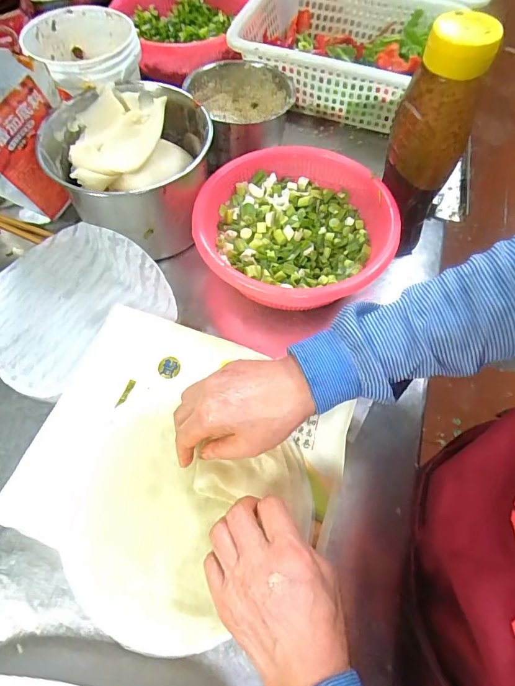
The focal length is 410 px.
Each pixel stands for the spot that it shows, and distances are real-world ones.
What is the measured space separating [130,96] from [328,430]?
42.6 centimetres

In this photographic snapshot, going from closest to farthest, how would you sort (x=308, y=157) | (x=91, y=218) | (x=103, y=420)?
(x=103, y=420) < (x=91, y=218) < (x=308, y=157)

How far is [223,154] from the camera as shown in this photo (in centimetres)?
52.3

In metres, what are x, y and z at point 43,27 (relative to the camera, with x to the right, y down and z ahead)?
(-0.252, -0.371, 0.485)

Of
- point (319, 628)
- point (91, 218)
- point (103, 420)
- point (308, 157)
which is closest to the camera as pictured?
point (319, 628)

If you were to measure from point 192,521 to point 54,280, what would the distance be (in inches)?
12.24

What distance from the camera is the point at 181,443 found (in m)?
0.319

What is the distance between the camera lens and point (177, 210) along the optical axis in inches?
17.70

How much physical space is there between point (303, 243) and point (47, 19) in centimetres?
40.2

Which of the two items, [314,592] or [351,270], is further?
[351,270]

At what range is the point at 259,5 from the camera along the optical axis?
587 millimetres

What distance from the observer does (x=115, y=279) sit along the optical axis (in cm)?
47.5

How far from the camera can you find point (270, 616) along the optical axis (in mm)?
258

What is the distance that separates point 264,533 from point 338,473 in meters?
0.108

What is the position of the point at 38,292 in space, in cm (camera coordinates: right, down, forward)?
(-24.5, -5.7, 46.2)

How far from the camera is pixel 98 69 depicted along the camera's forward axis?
0.451 metres

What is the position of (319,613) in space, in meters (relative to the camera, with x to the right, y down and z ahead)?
(0.038, 0.167, 0.255)

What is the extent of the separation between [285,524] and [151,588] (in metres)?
0.127

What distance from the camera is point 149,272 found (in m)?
0.445

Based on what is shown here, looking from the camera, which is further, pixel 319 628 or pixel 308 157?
pixel 308 157

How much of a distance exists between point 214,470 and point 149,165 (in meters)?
0.324

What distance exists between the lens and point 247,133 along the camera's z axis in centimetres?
48.9

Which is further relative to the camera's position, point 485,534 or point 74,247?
point 74,247
